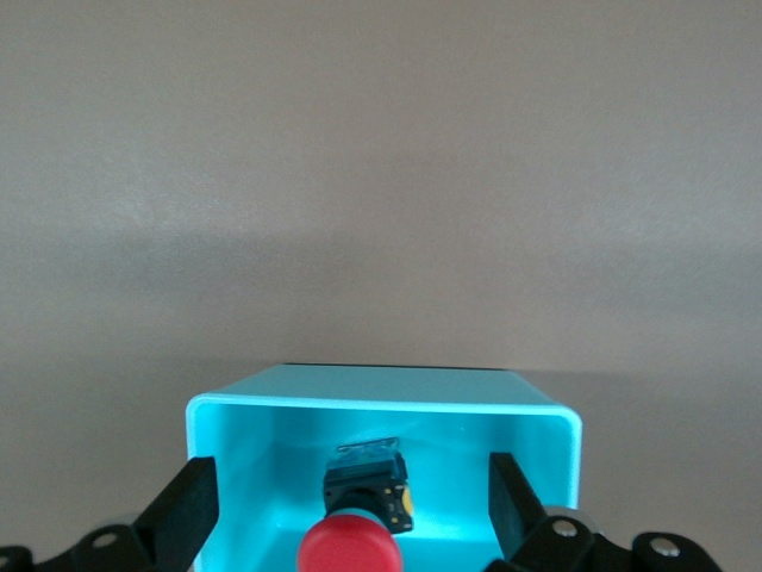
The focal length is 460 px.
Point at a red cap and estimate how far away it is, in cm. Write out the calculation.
Position in the image: (348, 548)
Edges: (301, 542), (395, 542)
Size in the image = 395 - 301 = 94 px
Actual size ≈ 3.3 cm
Distance from the camera = focal length * actual size / size in the image = 460 * 3.3 / 94 = 16.1 cm
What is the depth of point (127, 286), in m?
0.241
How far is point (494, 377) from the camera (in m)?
0.213
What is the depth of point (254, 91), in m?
0.224
